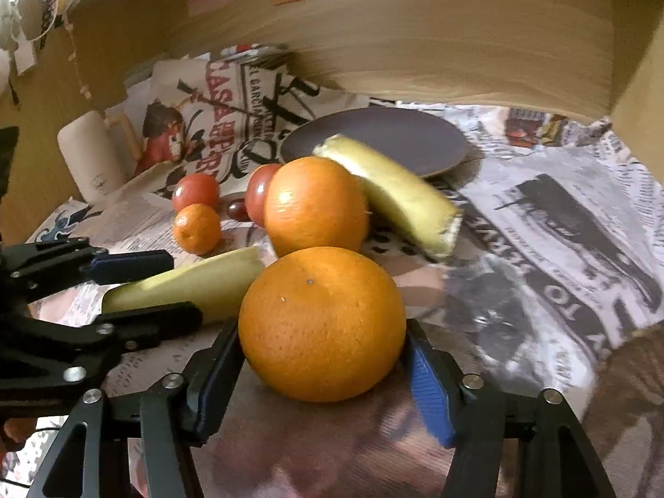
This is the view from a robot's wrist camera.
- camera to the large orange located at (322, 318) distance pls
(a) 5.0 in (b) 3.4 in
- (b) 3.4 in
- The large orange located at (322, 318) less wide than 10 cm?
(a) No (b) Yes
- (b) Yes
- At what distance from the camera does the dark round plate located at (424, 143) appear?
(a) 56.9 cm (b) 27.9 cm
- (b) 27.9 cm
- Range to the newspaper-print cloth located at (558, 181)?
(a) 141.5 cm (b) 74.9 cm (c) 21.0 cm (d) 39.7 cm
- (c) 21.0 cm
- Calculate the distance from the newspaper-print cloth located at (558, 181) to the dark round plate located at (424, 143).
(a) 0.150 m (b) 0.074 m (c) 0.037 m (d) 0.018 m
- (a) 0.150 m
